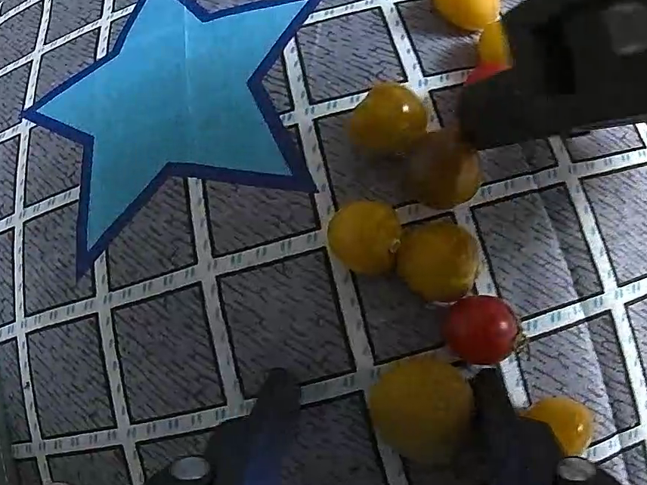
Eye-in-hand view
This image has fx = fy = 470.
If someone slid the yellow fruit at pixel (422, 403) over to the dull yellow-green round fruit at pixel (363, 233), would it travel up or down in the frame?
up

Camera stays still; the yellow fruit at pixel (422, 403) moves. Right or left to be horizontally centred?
left

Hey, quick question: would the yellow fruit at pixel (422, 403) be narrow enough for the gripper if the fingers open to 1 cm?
no

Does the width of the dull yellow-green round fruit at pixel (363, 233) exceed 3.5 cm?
no

